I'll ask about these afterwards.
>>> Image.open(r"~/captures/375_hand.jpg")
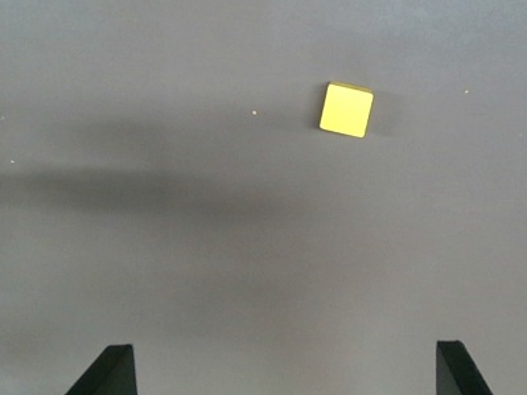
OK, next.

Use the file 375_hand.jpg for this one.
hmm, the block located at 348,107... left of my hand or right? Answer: Right.
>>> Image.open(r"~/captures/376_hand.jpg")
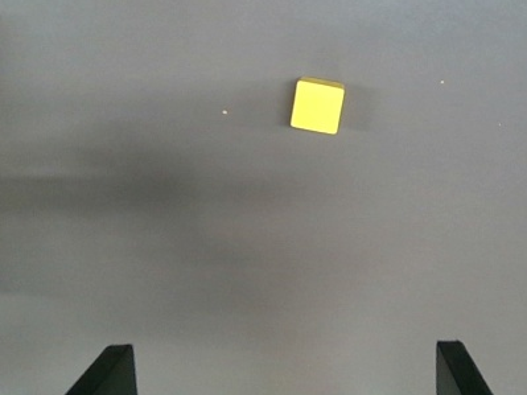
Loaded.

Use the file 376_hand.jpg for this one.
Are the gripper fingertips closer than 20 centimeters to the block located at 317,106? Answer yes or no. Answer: No.
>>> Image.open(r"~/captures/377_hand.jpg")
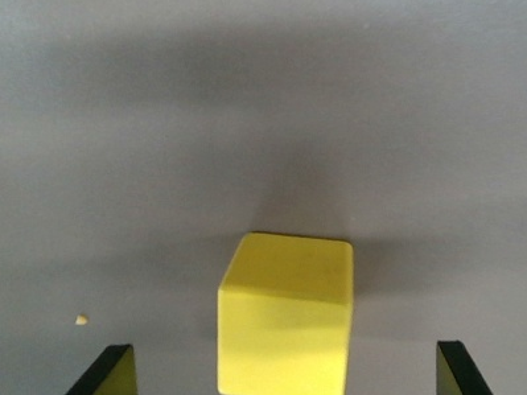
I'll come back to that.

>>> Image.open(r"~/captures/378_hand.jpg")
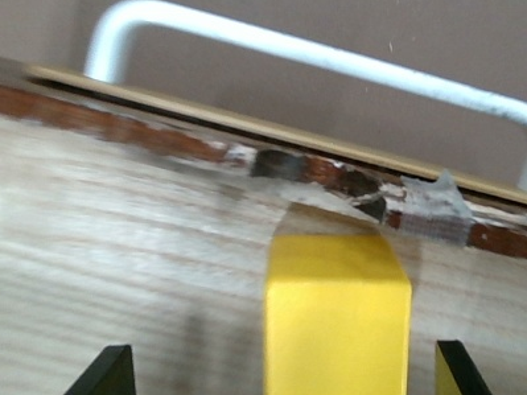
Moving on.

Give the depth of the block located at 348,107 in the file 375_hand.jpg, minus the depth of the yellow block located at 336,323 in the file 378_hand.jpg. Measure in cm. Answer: 40.0 centimeters.
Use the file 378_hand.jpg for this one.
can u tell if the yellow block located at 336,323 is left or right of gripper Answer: Right.
